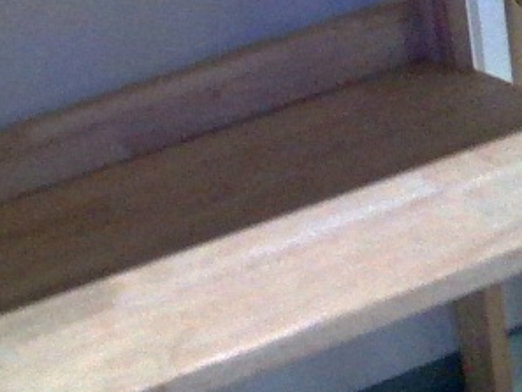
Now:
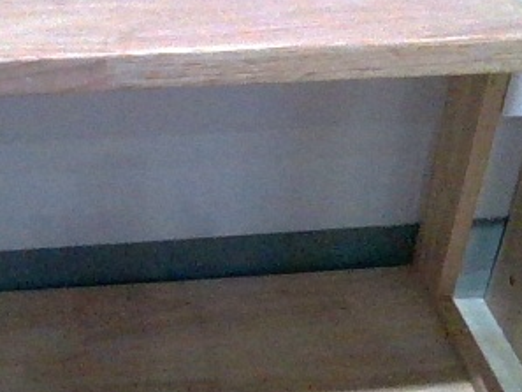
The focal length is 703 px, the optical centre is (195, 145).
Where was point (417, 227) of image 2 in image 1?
[458, 354]
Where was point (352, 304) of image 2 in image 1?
out of view
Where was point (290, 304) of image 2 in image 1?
out of view
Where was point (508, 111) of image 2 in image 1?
hidden
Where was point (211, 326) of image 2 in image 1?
out of view
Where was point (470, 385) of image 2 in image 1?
out of view
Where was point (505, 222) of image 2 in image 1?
out of view
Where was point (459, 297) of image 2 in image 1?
out of view
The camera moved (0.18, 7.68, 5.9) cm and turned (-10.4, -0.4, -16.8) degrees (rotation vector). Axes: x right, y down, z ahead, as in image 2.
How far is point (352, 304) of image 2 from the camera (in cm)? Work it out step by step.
In image 1: out of view, so can't triangulate
Depth by eye: about 70.7 cm
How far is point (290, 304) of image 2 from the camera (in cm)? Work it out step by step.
In image 1: out of view, so can't triangulate
Depth by eye: about 70.8 cm
